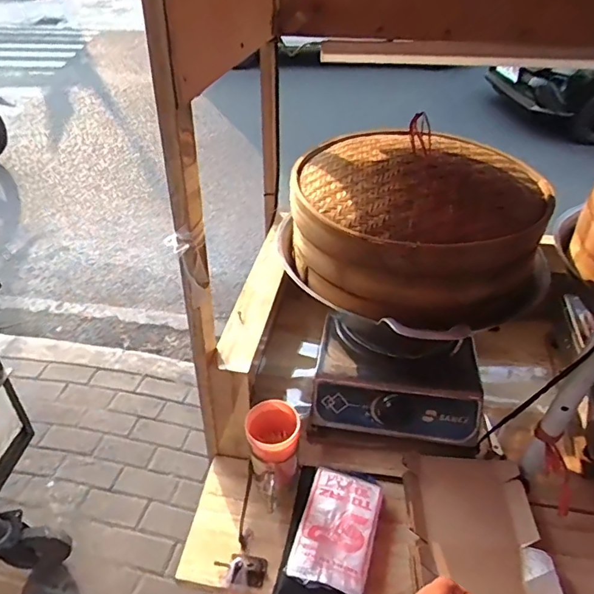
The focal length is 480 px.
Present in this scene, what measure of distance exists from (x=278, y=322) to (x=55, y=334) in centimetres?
171.8

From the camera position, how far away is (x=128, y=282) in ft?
8.970

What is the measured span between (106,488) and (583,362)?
1498 mm

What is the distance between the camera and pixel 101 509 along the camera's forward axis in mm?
1521

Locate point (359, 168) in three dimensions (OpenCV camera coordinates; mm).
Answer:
(94, -195, 740)

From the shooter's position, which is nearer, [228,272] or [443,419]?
[443,419]

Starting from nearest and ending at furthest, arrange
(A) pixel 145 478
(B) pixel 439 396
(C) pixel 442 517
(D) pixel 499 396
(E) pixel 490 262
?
1. (E) pixel 490 262
2. (C) pixel 442 517
3. (B) pixel 439 396
4. (D) pixel 499 396
5. (A) pixel 145 478

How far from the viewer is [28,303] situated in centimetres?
253.5

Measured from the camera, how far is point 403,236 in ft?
2.096

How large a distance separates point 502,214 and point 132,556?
1.380 m

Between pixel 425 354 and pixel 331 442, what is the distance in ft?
0.730

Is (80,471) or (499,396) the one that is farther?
(80,471)

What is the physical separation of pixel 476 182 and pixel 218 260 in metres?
2.188

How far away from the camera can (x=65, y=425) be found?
1.740m

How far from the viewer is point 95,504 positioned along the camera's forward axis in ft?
5.037

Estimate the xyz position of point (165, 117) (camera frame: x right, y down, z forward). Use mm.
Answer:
(-135, -183, 498)

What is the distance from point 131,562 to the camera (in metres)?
1.394

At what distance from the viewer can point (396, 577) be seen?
0.655 metres

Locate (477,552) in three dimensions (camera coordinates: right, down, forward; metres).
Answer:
(0.251, 0.355, 0.669)

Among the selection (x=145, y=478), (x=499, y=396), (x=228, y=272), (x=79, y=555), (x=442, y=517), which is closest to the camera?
(x=442, y=517)

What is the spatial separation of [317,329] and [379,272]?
38.6cm

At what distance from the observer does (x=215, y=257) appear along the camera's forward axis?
2745mm

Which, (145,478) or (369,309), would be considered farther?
(145,478)
